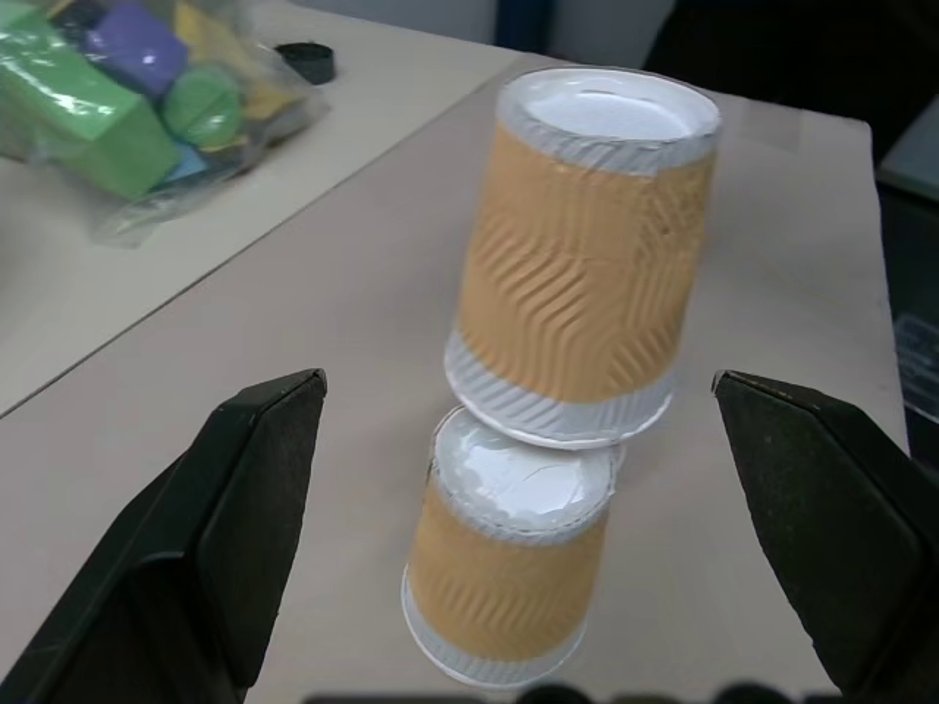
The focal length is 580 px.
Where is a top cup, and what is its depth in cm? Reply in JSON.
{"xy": [581, 257], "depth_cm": 12.0}
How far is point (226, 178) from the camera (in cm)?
41.5
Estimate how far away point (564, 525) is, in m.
0.145
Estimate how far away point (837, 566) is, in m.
0.071
